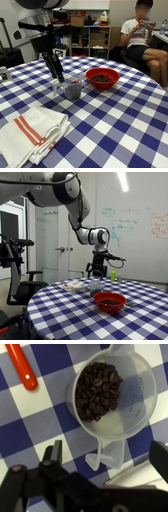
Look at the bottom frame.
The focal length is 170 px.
Depth estimate for the red-handled utensil at (23, 370), please. I need it in centimetres. Tell me briefly.
Answer:
Roughly 20.3 centimetres from the viewpoint.
How far from the camera would you say the spot at pixel (161, 359) is? I need it in centimetres. Answer in a sentence.
Answer:
It's roughly 26.1 centimetres from the lens.
How far into the scene is the spot at pixel (49, 377), counting from the camera? I need it in centimetres. Answer in a sentence.
Answer:
Its depth is about 22.5 centimetres.
Are the camera and the spot at pixel (87, 462) less than 60 centimetres apart? True or false?
Answer:
true
depth of the spot at pixel (101, 393)
I need it in centimetres. Answer in a sentence.
Answer:
The camera is 22.4 centimetres from the spot at pixel (101, 393).
